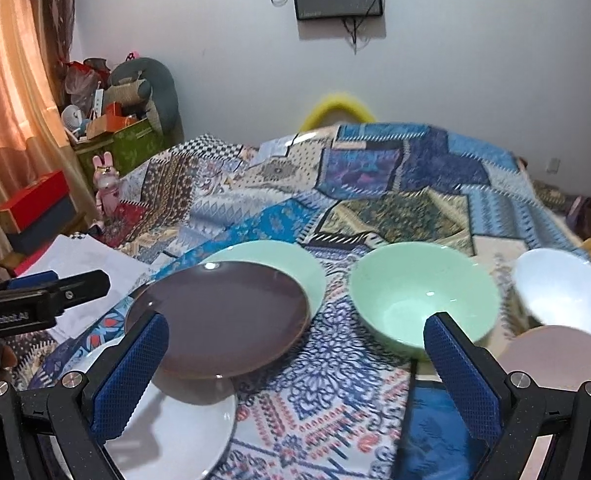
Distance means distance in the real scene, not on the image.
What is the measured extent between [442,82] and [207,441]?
1.566 metres

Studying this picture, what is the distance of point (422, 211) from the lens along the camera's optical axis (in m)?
0.472

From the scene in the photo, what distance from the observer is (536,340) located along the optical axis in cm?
17.4

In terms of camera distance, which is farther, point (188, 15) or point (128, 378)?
point (188, 15)

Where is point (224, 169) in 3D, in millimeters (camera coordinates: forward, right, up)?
(872, -213, 210)

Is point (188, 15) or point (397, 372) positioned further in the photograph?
point (188, 15)

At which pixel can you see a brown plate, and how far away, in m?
(216,317), 0.305 m

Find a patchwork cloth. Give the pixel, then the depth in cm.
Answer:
(353, 210), 48.2 cm

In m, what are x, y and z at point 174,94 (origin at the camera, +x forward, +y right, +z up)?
(1.425, -0.658, 0.787)

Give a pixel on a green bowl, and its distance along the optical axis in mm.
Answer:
[422, 297], 302 mm

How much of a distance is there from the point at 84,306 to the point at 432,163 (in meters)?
0.814

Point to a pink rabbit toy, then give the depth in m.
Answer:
[105,185], 0.862 m

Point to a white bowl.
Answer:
(564, 293)

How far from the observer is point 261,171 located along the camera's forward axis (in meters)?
0.749

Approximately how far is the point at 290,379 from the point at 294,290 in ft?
0.334

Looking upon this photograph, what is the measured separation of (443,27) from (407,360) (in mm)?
1470

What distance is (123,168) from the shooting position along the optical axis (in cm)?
132.1

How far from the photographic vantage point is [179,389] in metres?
0.248

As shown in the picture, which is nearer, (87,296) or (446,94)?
(87,296)

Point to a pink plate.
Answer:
(569, 371)

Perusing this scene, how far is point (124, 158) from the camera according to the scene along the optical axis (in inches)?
51.14

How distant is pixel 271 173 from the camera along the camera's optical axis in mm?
740

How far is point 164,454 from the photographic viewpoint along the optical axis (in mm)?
192
